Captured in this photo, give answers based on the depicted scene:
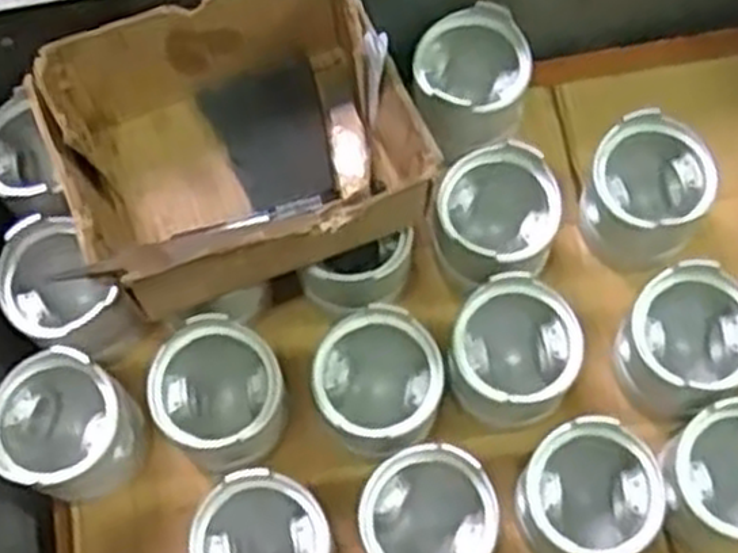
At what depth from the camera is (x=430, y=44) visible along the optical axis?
0.750 meters

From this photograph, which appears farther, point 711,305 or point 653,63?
point 653,63

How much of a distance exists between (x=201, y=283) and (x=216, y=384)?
0.381 ft

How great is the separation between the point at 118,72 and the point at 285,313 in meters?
0.208

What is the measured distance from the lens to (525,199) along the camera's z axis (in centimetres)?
73.2

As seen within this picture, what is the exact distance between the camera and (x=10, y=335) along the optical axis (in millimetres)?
692

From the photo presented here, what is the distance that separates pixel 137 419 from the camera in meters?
0.702

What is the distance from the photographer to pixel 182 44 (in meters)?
0.661

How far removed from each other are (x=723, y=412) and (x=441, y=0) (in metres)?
0.348

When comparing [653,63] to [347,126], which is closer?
[347,126]

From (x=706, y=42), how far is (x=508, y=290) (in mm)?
307

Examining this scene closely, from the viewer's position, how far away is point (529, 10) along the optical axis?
30.25 inches

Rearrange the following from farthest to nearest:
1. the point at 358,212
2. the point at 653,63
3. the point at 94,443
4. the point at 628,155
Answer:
1. the point at 653,63
2. the point at 628,155
3. the point at 94,443
4. the point at 358,212

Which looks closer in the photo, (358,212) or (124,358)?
(358,212)

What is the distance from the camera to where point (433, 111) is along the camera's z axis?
28.64 inches

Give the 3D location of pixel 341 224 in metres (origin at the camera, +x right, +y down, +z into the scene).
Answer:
(-0.016, -0.030, 0.593)

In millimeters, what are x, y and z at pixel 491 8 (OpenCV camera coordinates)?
(90, -196, 742)

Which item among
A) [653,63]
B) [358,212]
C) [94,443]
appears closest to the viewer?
[358,212]

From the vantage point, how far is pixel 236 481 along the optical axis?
624mm

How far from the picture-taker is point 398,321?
0.657m

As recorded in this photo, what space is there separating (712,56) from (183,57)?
0.426m

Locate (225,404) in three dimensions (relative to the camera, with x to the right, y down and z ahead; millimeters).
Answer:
(-98, 88, 702)

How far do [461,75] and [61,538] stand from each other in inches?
17.15
